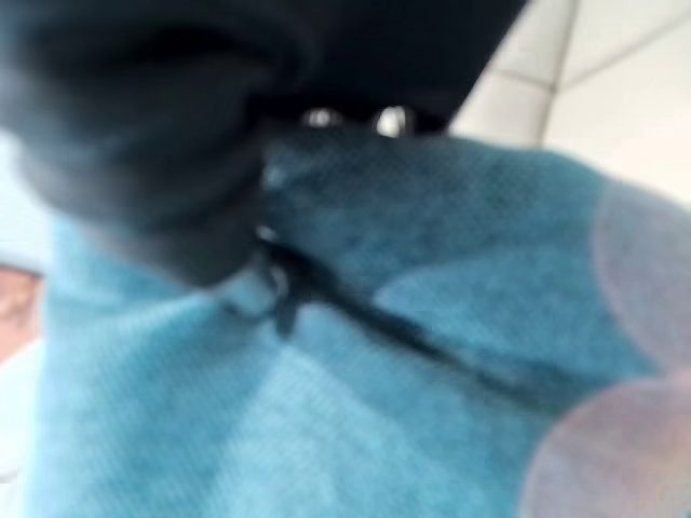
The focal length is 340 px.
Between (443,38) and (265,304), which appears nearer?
(443,38)

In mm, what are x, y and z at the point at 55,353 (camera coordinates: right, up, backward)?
(-70, -20, -91)

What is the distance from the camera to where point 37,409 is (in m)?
0.090

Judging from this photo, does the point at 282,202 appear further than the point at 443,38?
Yes

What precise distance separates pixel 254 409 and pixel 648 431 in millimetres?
97

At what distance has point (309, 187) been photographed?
3.50 inches

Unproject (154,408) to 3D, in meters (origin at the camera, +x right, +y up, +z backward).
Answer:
(-0.045, -0.034, -0.091)

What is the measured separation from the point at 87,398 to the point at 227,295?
0.044 meters

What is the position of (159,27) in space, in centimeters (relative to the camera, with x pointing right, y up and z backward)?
(-2.0, 2.9, -4.2)

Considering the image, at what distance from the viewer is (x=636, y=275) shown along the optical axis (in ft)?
0.287

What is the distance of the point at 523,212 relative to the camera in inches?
3.36

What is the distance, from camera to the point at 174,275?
0.073 m

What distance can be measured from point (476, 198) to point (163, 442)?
10.0cm

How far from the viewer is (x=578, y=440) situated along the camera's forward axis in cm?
8.5

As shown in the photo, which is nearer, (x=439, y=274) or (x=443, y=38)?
(x=443, y=38)

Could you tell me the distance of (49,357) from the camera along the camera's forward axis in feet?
0.304

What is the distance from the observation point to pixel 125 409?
0.089 m

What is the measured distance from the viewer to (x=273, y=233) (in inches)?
3.63

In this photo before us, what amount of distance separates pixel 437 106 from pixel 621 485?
0.097 meters

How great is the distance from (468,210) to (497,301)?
23 mm
